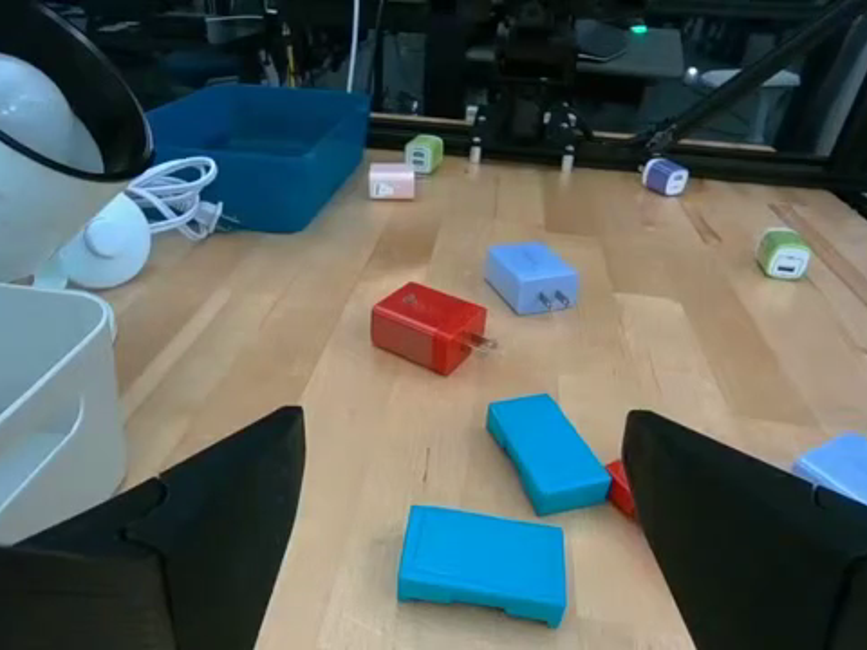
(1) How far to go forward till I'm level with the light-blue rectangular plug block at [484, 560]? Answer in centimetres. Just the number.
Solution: 8.4
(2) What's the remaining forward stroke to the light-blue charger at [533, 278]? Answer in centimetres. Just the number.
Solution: 28.5
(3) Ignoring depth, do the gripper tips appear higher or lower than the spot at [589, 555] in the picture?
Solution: higher
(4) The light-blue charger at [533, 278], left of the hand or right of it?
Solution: right
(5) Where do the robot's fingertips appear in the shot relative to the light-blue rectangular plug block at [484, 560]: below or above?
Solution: above
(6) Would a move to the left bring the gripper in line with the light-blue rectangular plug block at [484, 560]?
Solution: no
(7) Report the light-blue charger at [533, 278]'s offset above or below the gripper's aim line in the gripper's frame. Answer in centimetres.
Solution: down by 4.6
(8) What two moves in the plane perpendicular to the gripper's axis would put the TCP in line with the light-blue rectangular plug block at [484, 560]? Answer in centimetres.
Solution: right by 1.9; down by 10.4
